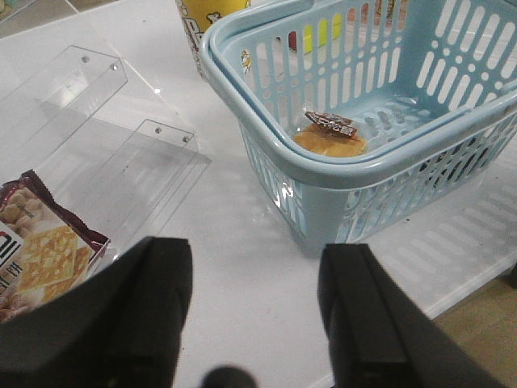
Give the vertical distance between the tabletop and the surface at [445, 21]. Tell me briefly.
Its height is 12.0 cm.
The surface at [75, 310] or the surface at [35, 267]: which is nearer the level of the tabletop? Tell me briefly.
The surface at [35, 267] is lower.
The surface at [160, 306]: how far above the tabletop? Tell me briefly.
Its height is 29.9 cm.
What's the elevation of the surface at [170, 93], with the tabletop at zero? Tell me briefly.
It's 0.0 cm up.
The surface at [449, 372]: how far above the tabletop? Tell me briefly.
Its height is 30.8 cm.
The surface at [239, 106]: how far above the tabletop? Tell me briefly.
It's 18.0 cm up.
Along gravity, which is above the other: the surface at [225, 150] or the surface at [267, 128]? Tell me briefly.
It's the surface at [267, 128].
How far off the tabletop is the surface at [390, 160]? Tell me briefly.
Its height is 18.6 cm.
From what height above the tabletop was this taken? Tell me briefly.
It's 38.4 cm up.
